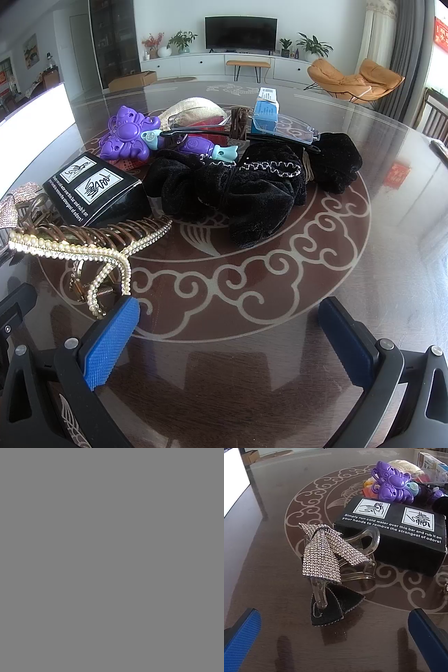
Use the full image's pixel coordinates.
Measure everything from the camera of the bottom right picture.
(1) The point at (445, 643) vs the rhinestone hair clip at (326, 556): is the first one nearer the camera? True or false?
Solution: True.
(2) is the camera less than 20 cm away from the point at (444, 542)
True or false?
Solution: True.
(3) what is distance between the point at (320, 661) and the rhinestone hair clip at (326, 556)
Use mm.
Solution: About 73 mm apart.
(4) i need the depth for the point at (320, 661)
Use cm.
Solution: It's 10.7 cm away.
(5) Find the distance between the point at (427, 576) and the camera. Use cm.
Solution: I'd estimate 14.2 cm.
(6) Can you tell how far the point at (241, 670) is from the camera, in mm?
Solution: That's 103 mm.
